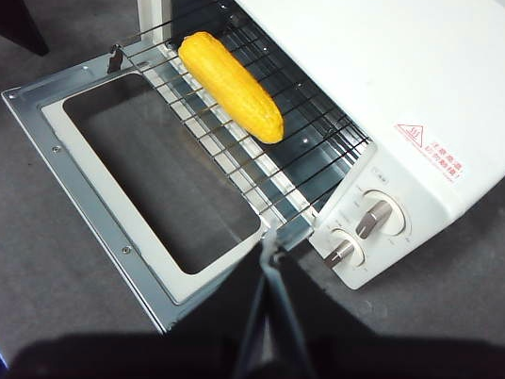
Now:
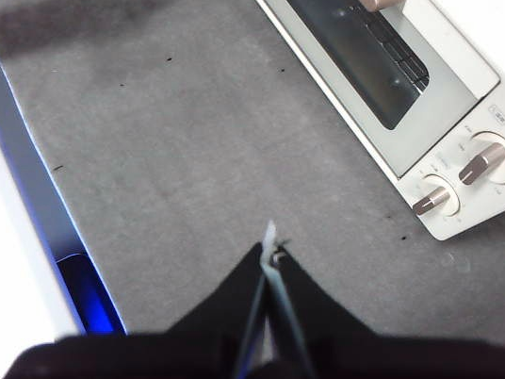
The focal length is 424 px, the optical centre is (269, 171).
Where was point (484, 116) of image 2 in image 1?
[370, 177]
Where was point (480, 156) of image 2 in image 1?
[369, 212]
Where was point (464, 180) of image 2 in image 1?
[360, 234]
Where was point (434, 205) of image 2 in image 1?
[342, 257]
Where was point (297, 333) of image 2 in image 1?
on the gripper
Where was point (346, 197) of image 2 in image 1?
hidden
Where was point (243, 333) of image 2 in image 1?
on the gripper
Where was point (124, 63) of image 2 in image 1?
[32, 142]
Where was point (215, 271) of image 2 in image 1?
hidden
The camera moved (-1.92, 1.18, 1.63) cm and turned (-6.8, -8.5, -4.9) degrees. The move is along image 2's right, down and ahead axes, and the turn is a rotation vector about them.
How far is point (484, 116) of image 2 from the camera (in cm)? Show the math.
Match in image 1: (370, 177)
Lens distortion: small
With the camera's turn undone = (370, 177) rotated by (6.8, 8.5, 4.9) degrees = (441, 137)
Parallax in x = 441 - 484 = -43 px
Pixels from centre = 441 - 269 = 172 px
Depth = (focal length · move right - pixels from centre · move ahead) / parallax = (424 · (-1.92) - 172 · 1.63) / (-43) = (-814.08 - 280.36) / (-43) = -1094.44 / (-43) = 25.5 cm
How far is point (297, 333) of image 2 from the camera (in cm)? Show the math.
Match in image 1: it moves with the camera, so can't triangulate
Depth ≈ 8.2 cm
